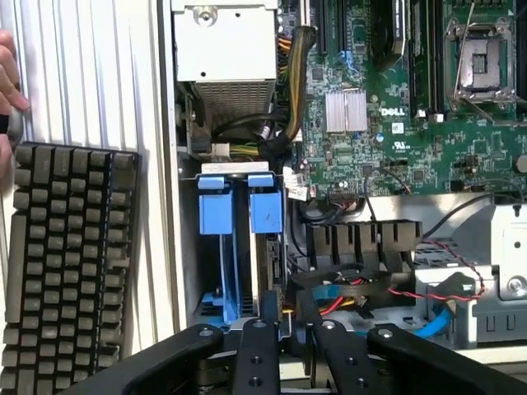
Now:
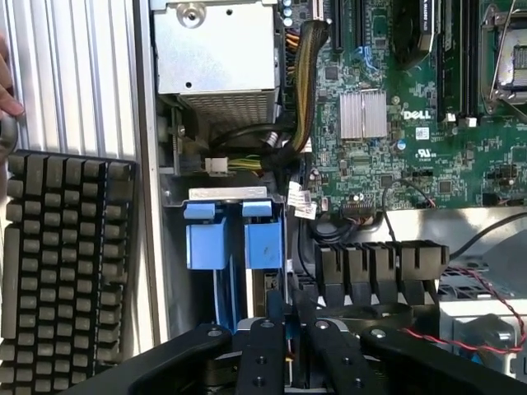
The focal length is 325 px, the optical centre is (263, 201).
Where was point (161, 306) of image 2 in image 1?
[179, 264]
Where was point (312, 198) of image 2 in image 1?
[302, 183]
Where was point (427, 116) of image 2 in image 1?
[402, 113]
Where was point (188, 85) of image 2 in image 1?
[203, 74]
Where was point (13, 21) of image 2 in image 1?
[21, 22]
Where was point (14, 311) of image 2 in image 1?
[19, 295]
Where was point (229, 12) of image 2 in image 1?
[237, 15]
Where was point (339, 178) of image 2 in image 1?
[326, 167]
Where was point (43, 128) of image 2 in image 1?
[48, 122]
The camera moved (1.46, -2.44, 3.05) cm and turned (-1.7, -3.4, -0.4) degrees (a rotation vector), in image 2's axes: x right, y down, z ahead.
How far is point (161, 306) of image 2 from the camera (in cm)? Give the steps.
Same point in image 1: (179, 264)
Lens distortion: small
With the camera's turn undone = (179, 264) rotated by (1.7, 3.4, 0.4) degrees = (199, 253)
Disparity in y = 253 - 306 = -53 px
Pixels from centre = 253 - 201 = 52 px
Depth = (focal length * move down - pixels from centre * move ahead) / disparity = (325 * (-2.44) - 52 * 3.05) / (-53) = (-793 - 158.6) / (-53) = -951.6 / (-53) = 18.0 cm
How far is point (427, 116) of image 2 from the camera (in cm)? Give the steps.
Same point in image 1: (402, 113)
Lens distortion: small
With the camera's turn undone = (402, 113) rotated by (1.7, 3.4, 0.4) degrees = (427, 101)
Disparity in y = 101 - 116 = -15 px
Pixels from centre = 101 - 201 = -100 px
Depth = (focal length * move down - pixels from centre * move ahead) / disparity = (325 * (-2.44) - (-100) * 3.05) / (-15) = (-793 - (-305)) / (-15) = -488 / (-15) = 32.5 cm
